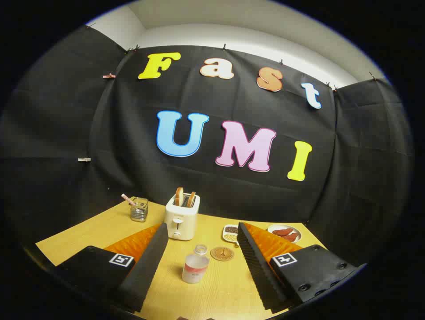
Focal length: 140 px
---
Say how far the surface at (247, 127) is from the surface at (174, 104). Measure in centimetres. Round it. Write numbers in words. Fifty centimetres
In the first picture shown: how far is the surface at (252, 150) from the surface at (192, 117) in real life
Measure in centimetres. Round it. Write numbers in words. Forty-four centimetres
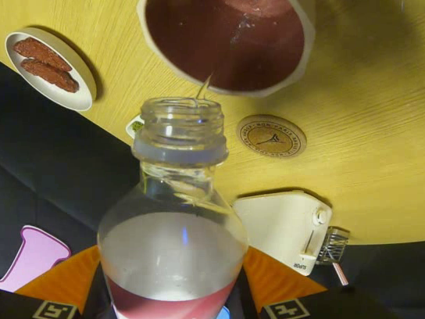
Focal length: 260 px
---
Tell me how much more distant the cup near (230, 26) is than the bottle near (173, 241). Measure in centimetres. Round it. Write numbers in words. Eight centimetres
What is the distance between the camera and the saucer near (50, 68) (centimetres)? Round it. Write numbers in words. Thirty-four centimetres
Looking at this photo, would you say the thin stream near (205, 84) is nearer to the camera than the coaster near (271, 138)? Yes
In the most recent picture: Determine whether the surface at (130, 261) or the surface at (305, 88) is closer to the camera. The surface at (130, 261)
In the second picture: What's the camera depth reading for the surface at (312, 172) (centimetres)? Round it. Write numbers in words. Forty centimetres
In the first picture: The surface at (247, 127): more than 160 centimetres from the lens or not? No
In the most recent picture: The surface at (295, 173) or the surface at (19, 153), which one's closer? The surface at (295, 173)
